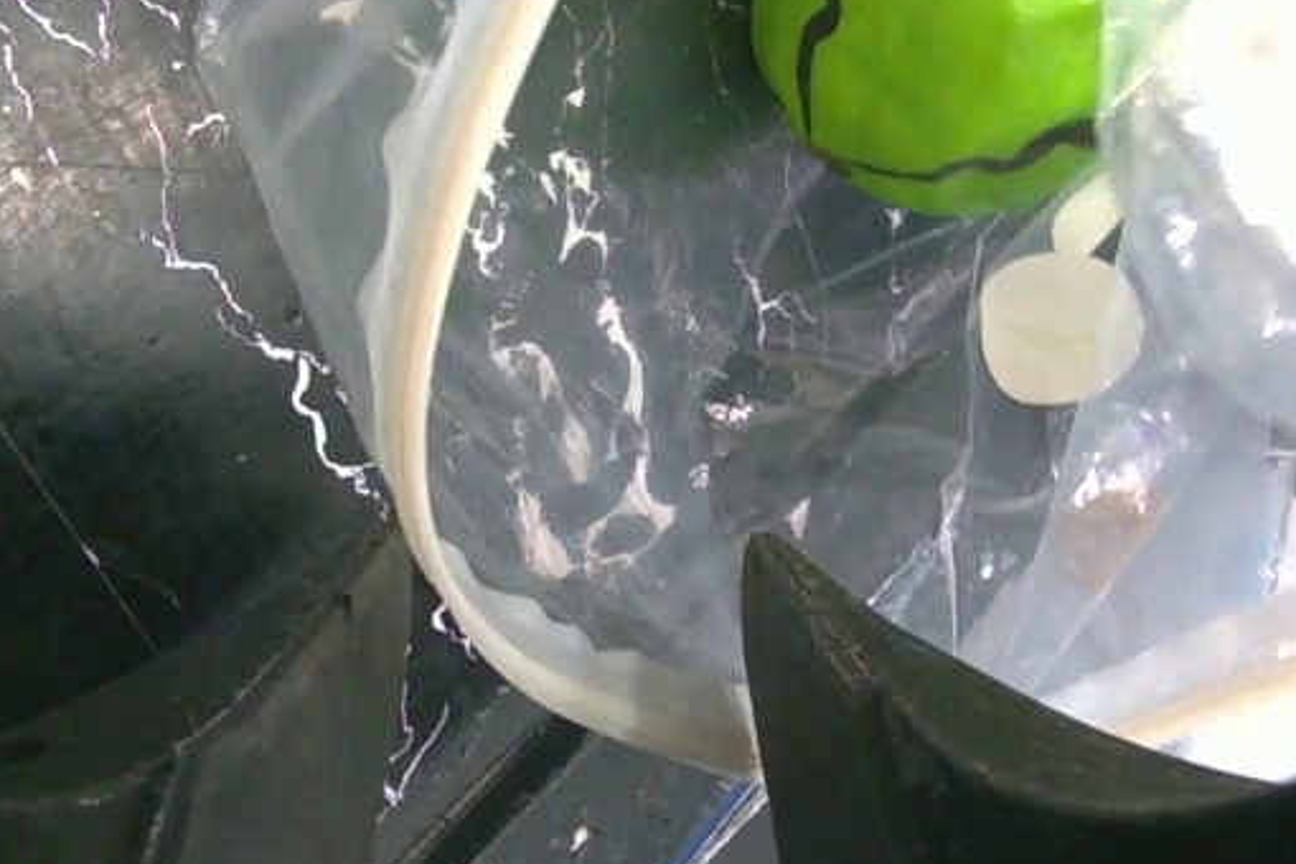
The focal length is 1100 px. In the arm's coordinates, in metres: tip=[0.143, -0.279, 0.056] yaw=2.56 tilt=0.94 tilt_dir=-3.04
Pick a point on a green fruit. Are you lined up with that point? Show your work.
Green fruit: at (926, 6)
Going straight down, the gripper lands at: (373, 469)
Offset right in the image ≈ 0.079 m
Offset up in the image ≈ 0.071 m
Image right, in the arm's axes = (cos(yaw), sin(yaw)) = (cos(2.56), sin(2.56)) = (-0.836, 0.549)
Image up, in the arm's axes = (-sin(yaw), cos(yaw)) = (-0.549, -0.836)
Move = offset right × image right + offset up × image up = 0.079 × (-0.836, 0.549) + 0.071 × (-0.549, -0.836) = (-0.105, -0.016) m
Target = tip + move = (0.143, -0.279) + (-0.105, -0.016) = (0.038, -0.295) m
Distance to move = √((-0.105)² + (-0.016)²) = 0.106 m
Lined up (within 0.02 m)? 0.106 ≥ 0.02, so no
